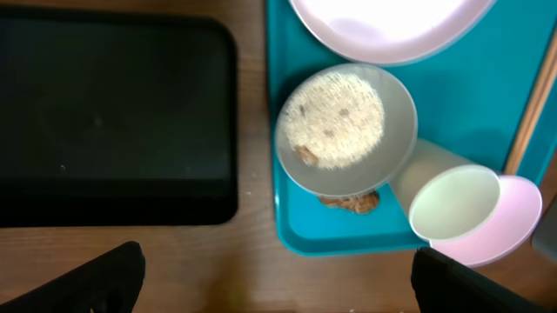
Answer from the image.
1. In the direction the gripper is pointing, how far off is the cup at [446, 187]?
120 millimeters
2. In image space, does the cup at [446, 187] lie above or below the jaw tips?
Above
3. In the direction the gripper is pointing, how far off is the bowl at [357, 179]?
167 millimeters
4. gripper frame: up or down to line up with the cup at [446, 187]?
Down
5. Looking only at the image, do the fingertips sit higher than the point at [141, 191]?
No
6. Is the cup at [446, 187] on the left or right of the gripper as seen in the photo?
Right
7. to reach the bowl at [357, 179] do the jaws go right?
Yes
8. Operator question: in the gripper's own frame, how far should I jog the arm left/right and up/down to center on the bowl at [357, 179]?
76 millimeters right and 68 millimeters down
